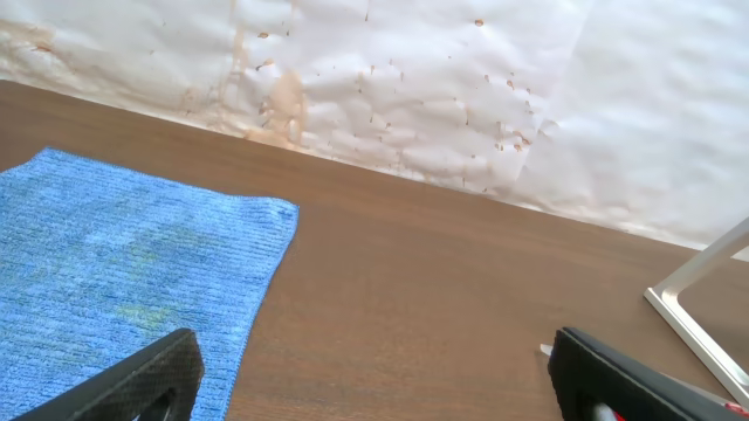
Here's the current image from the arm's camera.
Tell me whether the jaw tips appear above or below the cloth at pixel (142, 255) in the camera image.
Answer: The jaw tips appear below the cloth at pixel (142, 255) in the camera image.
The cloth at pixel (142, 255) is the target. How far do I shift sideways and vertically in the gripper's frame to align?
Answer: The gripper should go 21.4 centimeters to the left and 11.2 centimeters down.
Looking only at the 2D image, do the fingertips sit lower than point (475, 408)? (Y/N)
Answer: N.
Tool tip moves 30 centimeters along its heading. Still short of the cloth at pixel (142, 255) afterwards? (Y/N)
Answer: N.
